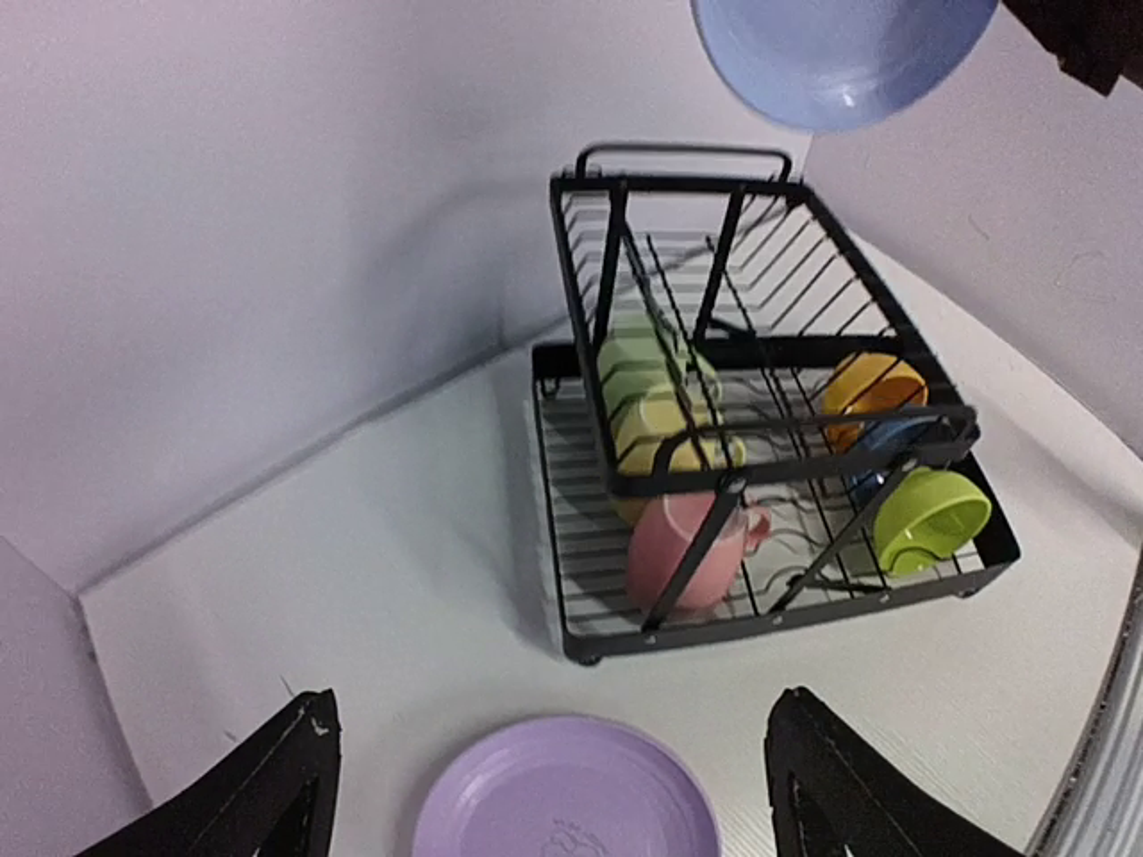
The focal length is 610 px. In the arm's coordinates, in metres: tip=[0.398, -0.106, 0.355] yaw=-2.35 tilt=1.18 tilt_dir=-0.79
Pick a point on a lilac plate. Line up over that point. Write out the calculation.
Lilac plate: at (568, 795)
Where the gripper would land: (540, 836)
Error right in the image: about 0.019 m
Error up in the image: about 0.029 m
Image right, in the arm's axes = (cos(yaw), sin(yaw)) = (cos(-2.35), sin(-2.35)) = (-0.703, -0.711)
Image up, in the arm's axes = (-sin(yaw), cos(yaw)) = (0.711, -0.703)
Move = error right * image right + error up * image up = 0.019 * (-0.703, -0.711) + 0.029 * (0.711, -0.703) = (0.007, -0.034) m
Target = tip + move = (0.398, -0.106) + (0.007, -0.034) = (0.405, -0.140) m
Distance to move = sqrt(0.007^2 + (-0.034)^2) = 0.035 m
Lined up already (within 0.02 m)? 0.035 >= 0.02, so no
